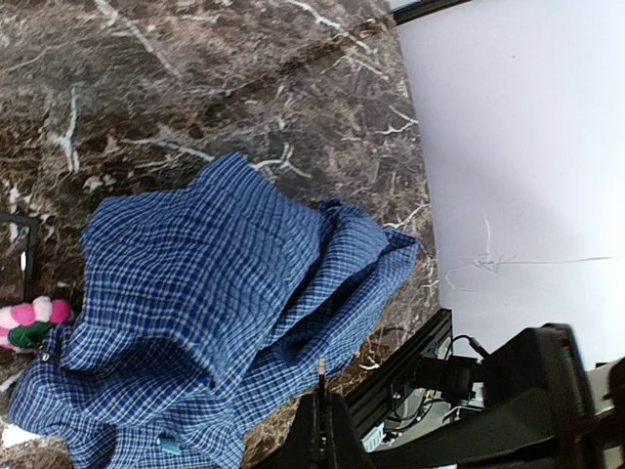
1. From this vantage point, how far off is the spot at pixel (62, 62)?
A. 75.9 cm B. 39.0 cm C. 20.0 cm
C.
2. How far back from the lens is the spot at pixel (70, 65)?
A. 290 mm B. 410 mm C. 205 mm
C.
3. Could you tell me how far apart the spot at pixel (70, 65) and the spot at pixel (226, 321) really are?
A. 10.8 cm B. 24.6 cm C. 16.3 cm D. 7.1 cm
B.
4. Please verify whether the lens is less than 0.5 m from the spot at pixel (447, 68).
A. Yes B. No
B.
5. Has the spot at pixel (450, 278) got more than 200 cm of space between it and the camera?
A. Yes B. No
B.
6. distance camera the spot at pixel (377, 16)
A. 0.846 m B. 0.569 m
B.
